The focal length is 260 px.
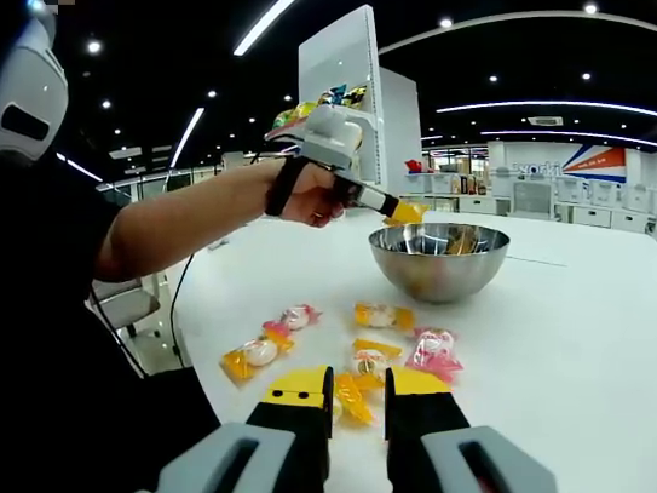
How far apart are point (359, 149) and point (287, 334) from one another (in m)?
1.233

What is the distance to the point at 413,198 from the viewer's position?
2.866 m

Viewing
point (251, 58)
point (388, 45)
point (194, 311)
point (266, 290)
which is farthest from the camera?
point (251, 58)

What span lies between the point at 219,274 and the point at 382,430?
1.633 feet

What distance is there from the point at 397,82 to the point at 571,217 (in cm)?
286.5

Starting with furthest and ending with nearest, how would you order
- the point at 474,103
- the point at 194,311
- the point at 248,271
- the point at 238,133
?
the point at 238,133 → the point at 474,103 → the point at 248,271 → the point at 194,311

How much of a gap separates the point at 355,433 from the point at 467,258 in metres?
0.198

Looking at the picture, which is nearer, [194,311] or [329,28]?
[194,311]

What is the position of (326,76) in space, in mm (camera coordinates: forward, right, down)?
(1415, -47, -1111)

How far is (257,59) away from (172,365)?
3.654 metres

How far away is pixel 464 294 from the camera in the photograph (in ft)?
0.903

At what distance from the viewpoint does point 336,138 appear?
29.6 cm

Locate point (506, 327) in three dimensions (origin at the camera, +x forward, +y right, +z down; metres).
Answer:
(0.233, 0.203, 0.096)

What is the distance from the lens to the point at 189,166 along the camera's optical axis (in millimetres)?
6192

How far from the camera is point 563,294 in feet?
0.847

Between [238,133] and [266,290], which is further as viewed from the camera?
[238,133]

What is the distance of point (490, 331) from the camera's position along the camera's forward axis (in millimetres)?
236

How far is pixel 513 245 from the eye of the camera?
526mm

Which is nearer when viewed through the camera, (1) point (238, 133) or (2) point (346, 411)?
(2) point (346, 411)

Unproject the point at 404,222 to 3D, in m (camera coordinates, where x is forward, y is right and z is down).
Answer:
(0.315, 0.097, -0.031)

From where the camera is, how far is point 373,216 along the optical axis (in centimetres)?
119.1

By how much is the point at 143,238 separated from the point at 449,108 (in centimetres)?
581.2

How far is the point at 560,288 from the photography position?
276 mm
